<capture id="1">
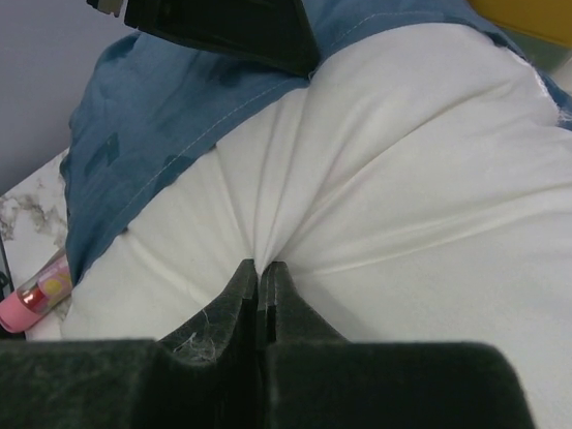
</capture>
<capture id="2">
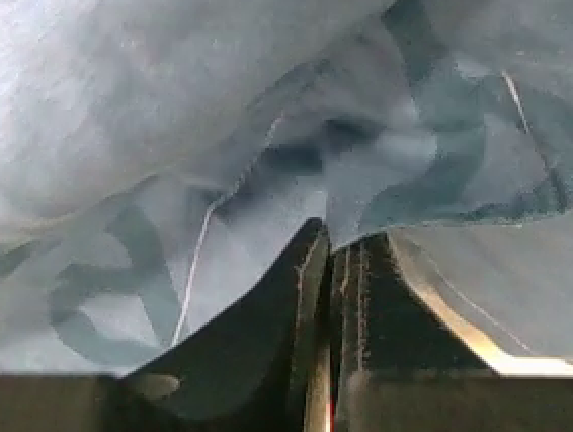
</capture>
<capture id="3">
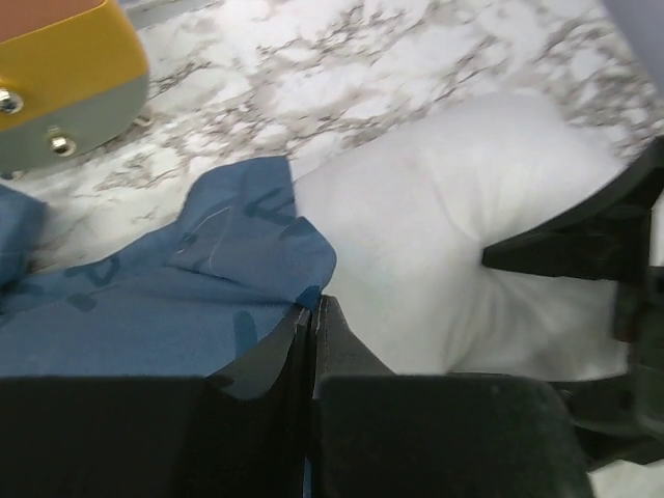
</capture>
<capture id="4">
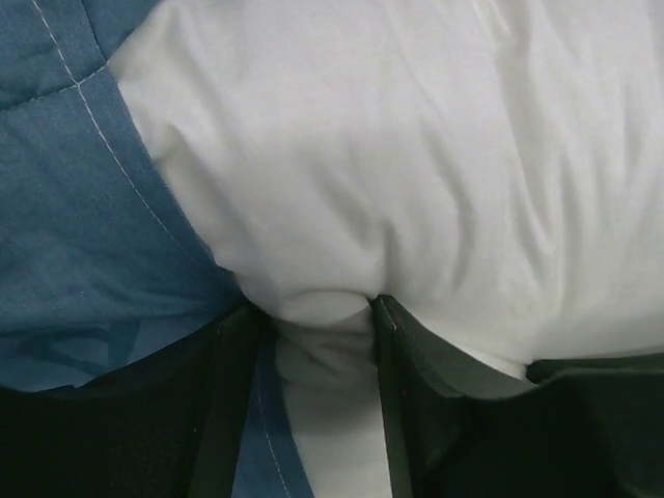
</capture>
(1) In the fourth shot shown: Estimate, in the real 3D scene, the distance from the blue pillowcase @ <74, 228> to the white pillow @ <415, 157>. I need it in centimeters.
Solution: 11.0 cm.
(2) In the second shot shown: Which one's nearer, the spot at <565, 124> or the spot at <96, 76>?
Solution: The spot at <96, 76>.
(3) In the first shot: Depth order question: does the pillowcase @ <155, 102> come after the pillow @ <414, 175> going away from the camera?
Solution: Yes.
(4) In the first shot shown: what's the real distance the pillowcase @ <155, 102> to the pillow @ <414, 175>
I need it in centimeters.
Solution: 14.1 cm.
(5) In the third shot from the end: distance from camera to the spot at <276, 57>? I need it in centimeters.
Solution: 11.9 cm.
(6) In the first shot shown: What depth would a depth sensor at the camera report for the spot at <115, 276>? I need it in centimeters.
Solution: 18.1 cm.
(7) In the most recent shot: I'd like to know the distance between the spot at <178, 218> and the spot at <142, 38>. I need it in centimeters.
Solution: 5.4 cm.
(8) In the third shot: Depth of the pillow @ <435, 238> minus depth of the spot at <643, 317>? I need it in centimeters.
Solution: 8.1 cm.
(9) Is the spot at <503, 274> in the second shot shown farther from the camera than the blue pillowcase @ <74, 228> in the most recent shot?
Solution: Yes.
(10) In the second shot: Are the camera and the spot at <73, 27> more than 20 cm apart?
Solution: No.
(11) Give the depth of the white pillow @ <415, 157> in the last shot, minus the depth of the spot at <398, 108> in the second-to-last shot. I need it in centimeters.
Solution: -36.8 cm.
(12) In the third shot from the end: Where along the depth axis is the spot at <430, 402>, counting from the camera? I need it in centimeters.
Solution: 3.3 cm.
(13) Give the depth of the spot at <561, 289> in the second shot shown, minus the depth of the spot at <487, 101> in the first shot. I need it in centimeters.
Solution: 2.9 cm.
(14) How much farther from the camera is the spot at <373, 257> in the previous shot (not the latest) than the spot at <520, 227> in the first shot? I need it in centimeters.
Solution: 12.5 cm.
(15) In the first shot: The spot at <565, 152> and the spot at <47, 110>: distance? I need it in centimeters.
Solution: 71.2 cm.
